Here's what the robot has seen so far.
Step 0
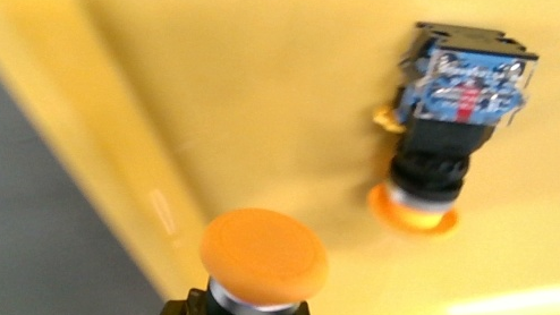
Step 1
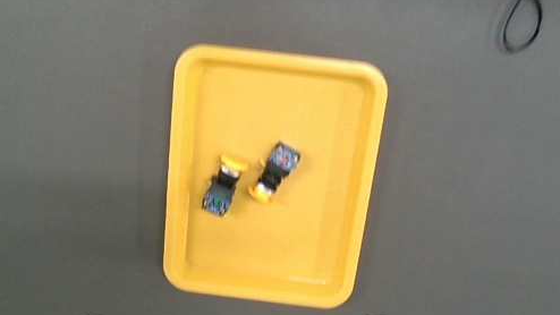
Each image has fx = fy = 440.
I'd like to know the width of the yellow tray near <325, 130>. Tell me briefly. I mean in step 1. About 265 millimeters, judging by the image.
